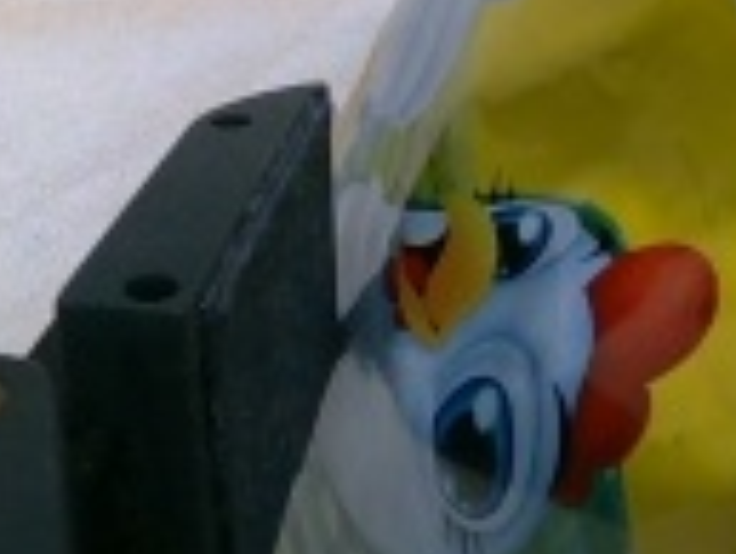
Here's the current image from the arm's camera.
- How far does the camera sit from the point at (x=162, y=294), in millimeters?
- From the lens, the point at (x=162, y=294) is about 83 millimeters away.
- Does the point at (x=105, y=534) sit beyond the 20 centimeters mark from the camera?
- no
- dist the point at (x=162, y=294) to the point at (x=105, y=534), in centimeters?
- Taking depth into account, the point at (x=162, y=294) and the point at (x=105, y=534) are 1.6 centimeters apart.
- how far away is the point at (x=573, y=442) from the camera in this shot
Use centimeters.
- From the viewpoint of this photo, the point at (x=573, y=442) is 7.4 centimeters away.
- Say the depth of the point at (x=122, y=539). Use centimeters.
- The distance between the lens and the point at (x=122, y=539) is 8.3 centimeters.
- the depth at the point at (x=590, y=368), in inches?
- In camera coordinates, the point at (x=590, y=368) has a depth of 2.9 inches.
